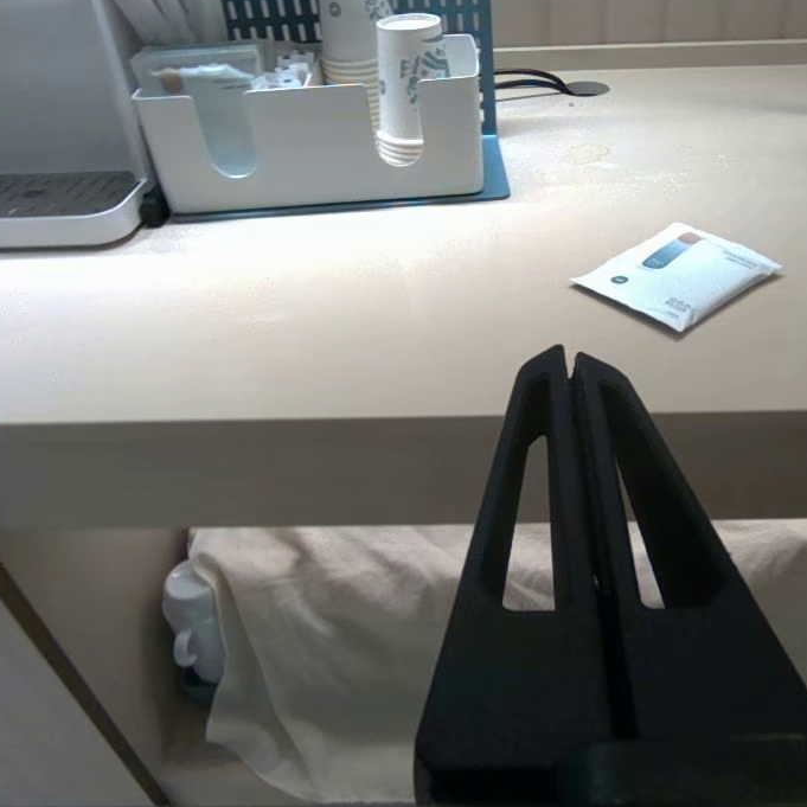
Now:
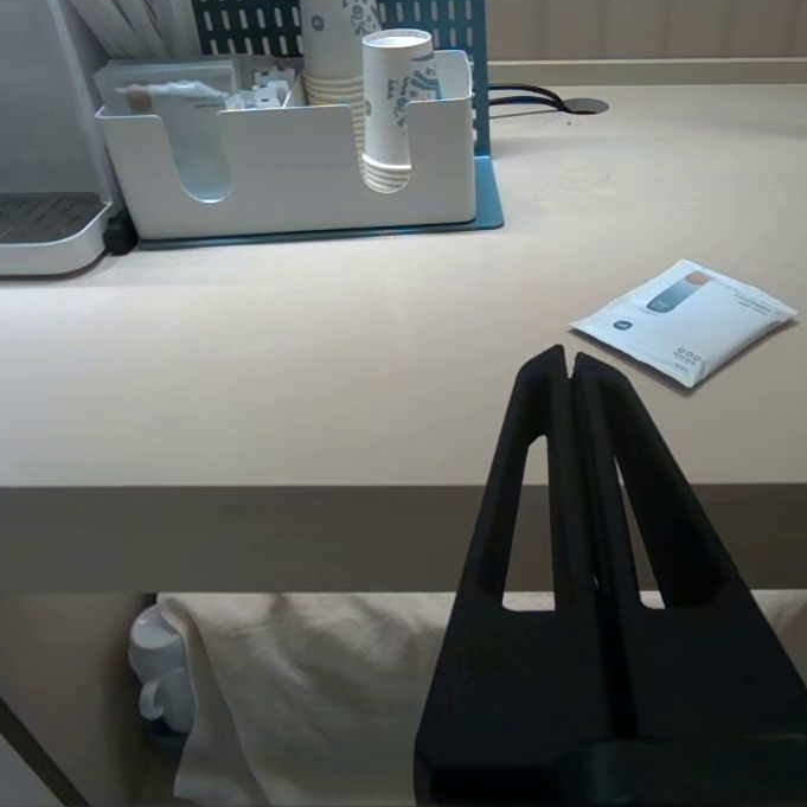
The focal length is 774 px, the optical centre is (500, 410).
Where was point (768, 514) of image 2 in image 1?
[751, 441]
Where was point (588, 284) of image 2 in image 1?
[587, 246]
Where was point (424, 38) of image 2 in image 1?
[434, 21]
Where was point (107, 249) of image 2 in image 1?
[142, 222]
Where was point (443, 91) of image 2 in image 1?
[452, 70]
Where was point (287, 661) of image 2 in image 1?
[311, 612]
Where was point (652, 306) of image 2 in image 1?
[647, 263]
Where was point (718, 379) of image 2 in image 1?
[707, 325]
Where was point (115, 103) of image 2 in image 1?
[150, 86]
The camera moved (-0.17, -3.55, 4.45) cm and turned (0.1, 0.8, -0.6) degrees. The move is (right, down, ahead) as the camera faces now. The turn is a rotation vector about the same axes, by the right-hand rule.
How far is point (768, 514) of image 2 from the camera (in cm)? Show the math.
Match in image 1: (751, 441)
Lens distortion: small
Corrected for the turn = (751, 441) rotated by (-0.1, -0.8, 0.6) degrees = (739, 445)
Disparity in y = 445 - 514 = -69 px
Pixels from centre = 445 - 410 = 35 px
Depth = (focal length * move down - pixels from centre * move ahead) / disparity = (774 * (-3.55) - 35 * 4.45) / (-69) = (-2747.7 - 155.75) / (-69) = -2903.45 / (-69) = 42.1 cm
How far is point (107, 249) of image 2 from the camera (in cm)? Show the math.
Match in image 1: (142, 222)
Lens distortion: small
Corrected for the turn = (142, 222) rotated by (-0.1, -0.8, 0.6) degrees = (131, 218)
Disparity in y = 218 - 249 = -31 px
Pixels from centre = 218 - 410 = -192 px
Depth = (focal length * move down - pixels from centre * move ahead) / disparity = (774 * (-3.55) - (-192) * 4.45) / (-31) = (-2747.7 - (-854.4)) / (-31) = -1893.3 / (-31) = 61.1 cm
